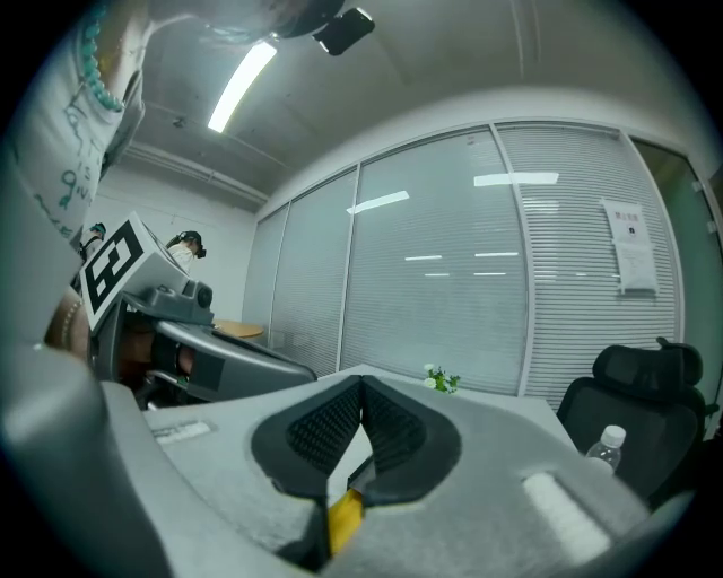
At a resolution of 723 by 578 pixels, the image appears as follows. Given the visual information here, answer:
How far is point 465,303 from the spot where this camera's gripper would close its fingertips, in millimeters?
860

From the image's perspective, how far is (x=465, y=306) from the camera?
0.785 metres

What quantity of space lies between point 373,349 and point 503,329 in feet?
2.424

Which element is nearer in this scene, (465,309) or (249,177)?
(465,309)

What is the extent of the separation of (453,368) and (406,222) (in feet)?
2.952

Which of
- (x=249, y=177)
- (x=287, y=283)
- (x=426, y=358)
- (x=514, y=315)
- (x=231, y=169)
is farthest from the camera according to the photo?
(x=249, y=177)

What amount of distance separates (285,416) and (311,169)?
2.460 metres

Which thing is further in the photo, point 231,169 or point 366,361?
point 231,169

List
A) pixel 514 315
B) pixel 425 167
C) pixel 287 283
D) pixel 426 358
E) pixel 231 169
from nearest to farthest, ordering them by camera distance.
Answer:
pixel 514 315, pixel 426 358, pixel 425 167, pixel 287 283, pixel 231 169

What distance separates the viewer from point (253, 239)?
8.598ft

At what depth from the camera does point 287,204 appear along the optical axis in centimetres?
203.2

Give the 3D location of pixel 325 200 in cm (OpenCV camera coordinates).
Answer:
(-37.5, -90.1, 157.0)

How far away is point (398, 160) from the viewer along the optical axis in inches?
44.98

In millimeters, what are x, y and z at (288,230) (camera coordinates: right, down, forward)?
(-900, -715, 1894)

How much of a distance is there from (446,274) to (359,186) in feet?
3.435

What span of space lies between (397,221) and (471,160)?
648 mm

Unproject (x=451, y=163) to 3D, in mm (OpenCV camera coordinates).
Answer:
(581, -842, 900)

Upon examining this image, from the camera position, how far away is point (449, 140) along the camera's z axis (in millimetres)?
915

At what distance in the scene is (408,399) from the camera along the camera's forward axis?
7.0cm

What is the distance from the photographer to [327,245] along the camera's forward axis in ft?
4.729

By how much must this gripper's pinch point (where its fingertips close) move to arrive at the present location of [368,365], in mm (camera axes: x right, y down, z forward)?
(42, 435, 947)

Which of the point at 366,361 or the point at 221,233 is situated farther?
the point at 221,233

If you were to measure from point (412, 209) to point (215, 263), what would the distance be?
2862 mm

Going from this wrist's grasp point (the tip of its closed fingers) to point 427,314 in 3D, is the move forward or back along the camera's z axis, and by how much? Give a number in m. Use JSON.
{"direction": "forward", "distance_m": 0.787}

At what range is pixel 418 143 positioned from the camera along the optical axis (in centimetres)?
105.2

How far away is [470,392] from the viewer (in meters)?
0.662

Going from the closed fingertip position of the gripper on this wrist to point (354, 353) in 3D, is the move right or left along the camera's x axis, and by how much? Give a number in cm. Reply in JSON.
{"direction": "left", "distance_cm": 5.7}
